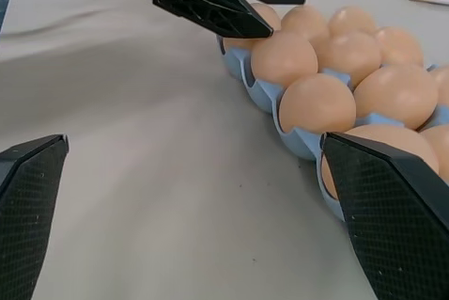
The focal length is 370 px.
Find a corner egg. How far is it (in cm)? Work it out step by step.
Pixel: (284, 57)
Endpoints: (253, 74), (310, 45)
Span in pixels = √((310 - 253)² + (74 - 45)²) = 64 px
Real span ≈ 4.4 cm
Distance = focal length × real span / span in pixels = 370 × 4.4 / 64 = 25.4 cm
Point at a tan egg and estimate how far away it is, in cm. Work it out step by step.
Pixel: (399, 92)
Endpoints: (395, 65), (395, 119)
Span in pixels = 119 - 65 = 54 px
Real span ≈ 3.4 cm
Distance = focal length × real span / span in pixels = 370 × 3.4 / 54 = 23.3 cm
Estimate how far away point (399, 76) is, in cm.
22.2
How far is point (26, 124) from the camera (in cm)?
24.3
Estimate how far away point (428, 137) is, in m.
0.199
